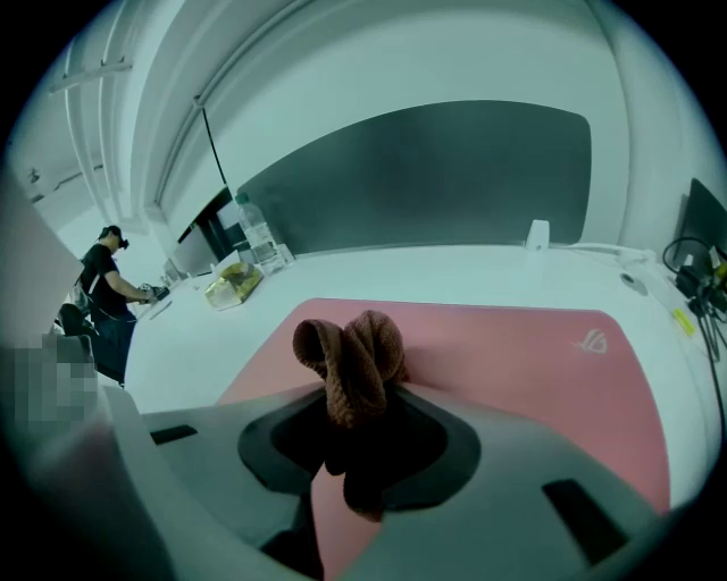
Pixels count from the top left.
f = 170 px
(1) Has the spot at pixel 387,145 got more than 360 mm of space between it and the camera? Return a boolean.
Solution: false
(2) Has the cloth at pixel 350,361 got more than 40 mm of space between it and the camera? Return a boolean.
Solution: true
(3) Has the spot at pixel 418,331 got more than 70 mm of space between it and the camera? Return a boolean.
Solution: true
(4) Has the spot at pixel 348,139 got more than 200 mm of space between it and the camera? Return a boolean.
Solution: true
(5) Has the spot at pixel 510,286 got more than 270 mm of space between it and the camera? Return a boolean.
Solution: false
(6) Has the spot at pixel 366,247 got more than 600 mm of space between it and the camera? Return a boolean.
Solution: false
